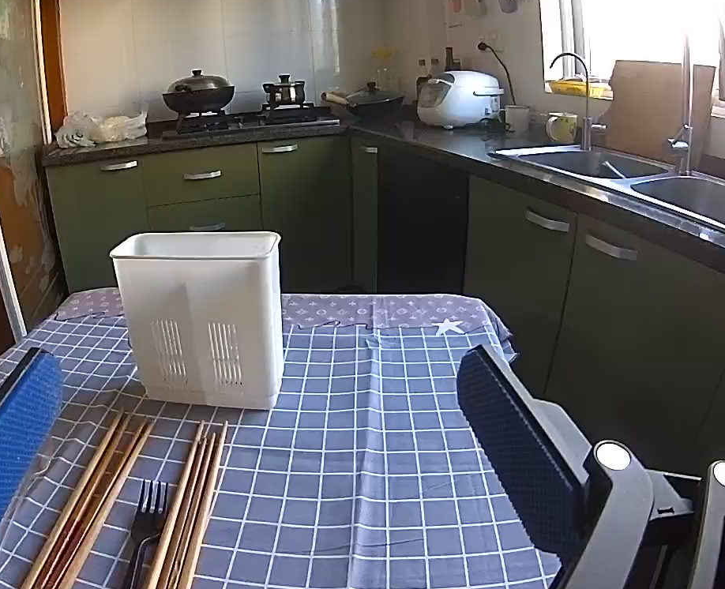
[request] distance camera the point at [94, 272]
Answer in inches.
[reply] 71.7 inches.
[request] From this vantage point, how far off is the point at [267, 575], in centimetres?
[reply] 28.1 centimetres.
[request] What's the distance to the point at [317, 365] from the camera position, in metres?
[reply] 0.518 metres.
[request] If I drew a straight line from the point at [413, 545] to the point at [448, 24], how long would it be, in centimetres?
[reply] 217.5 centimetres.
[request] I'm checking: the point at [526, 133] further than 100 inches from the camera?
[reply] No.
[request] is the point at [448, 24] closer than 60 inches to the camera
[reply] No.
